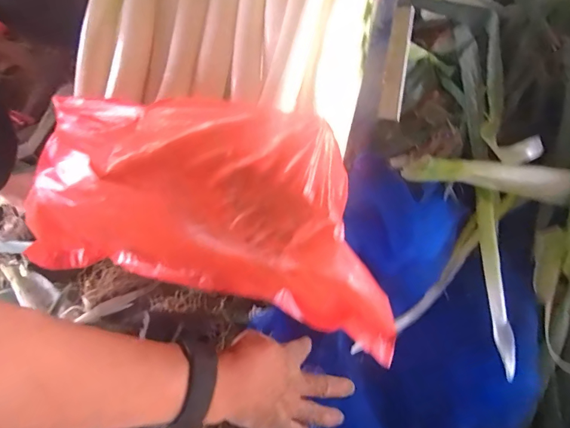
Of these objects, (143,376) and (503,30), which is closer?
(143,376)

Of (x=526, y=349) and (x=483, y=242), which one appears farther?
(x=483, y=242)

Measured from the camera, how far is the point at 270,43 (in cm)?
29.4

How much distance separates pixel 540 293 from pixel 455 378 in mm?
169

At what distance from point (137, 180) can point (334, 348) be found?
32.4cm

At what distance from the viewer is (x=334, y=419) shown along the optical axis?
0.401 m

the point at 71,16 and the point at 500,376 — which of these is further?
the point at 71,16

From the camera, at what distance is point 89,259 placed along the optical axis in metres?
0.399

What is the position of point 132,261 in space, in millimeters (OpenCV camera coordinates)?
(-150, 47, 372)

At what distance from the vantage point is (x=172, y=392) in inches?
10.36

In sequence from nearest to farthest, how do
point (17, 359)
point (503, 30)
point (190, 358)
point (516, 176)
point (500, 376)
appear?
point (17, 359) < point (190, 358) < point (500, 376) < point (516, 176) < point (503, 30)

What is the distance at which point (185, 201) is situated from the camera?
0.840 feet

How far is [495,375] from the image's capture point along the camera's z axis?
45.0 centimetres

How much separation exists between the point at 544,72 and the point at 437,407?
21.50 inches

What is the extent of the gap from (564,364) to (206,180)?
48.8 centimetres

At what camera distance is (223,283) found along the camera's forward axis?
0.351m

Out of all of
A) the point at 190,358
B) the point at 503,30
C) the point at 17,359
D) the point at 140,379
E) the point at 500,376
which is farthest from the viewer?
the point at 503,30

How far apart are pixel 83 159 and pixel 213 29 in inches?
5.93

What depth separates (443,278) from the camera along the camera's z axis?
19.90 inches

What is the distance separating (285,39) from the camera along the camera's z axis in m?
0.286

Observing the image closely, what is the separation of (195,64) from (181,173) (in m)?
0.112

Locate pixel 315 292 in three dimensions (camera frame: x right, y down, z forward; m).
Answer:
(0.023, 0.058, 0.281)

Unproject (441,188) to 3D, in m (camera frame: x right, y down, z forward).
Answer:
(0.229, -0.037, 0.551)
